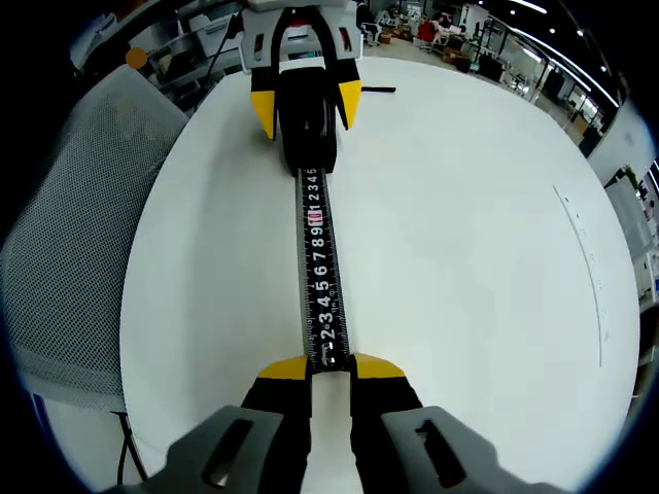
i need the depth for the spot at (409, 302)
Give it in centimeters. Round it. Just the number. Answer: 14
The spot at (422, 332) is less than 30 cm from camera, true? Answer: Yes
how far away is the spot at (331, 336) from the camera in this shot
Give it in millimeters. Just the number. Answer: 118
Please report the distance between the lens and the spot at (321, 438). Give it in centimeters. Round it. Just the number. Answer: 10
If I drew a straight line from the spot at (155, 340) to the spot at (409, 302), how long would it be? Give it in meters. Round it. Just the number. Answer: 0.20
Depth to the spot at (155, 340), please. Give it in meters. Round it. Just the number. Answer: 0.12
